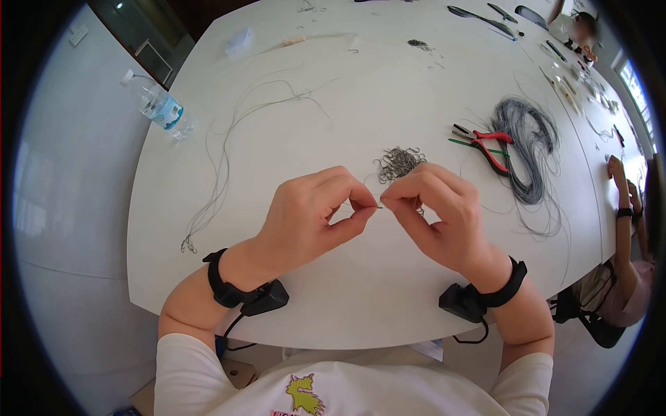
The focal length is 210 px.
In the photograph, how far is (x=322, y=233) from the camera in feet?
0.611

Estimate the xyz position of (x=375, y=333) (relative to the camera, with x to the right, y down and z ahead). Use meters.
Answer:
(0.055, 0.185, 0.271)

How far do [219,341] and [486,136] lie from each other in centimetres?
133.2

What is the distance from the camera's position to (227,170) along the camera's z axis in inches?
12.57

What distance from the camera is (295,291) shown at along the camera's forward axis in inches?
10.19

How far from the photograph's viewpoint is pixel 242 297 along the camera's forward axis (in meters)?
0.202

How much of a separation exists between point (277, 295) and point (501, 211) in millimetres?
335

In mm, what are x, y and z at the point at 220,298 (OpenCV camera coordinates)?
(-129, 99, 192)

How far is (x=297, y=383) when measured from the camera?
0.181m

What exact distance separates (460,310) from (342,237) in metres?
0.170

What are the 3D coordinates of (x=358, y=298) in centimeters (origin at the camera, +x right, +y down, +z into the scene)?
(2.7, 11.9, 26.2)

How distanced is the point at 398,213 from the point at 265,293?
0.179m

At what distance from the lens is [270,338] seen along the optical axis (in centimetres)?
26.8

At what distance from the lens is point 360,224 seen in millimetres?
199

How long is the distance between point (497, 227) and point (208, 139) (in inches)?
20.39

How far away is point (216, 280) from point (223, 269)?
0.73 inches

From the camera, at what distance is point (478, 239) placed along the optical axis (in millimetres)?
147

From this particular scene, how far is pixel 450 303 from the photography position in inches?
8.13
